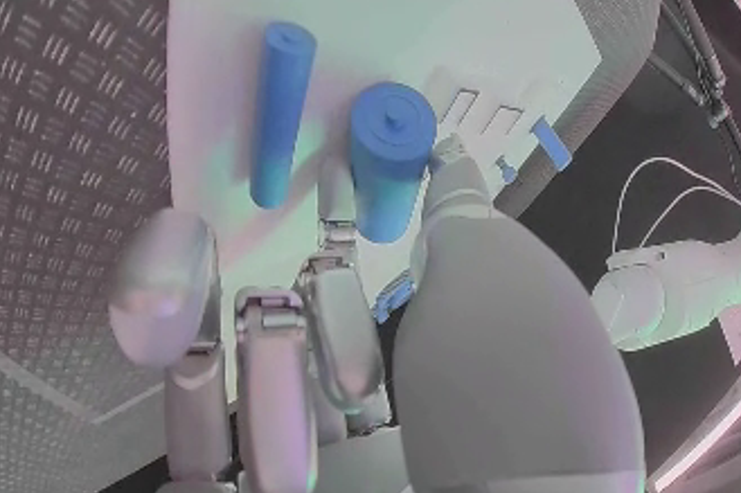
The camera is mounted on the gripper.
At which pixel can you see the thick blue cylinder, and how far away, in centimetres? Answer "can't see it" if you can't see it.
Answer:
x=393, y=158, 11 centimetres
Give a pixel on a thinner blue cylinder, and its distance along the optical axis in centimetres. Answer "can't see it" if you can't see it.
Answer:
x=282, y=113, 7 centimetres
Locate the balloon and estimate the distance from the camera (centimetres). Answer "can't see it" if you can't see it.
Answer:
can't see it
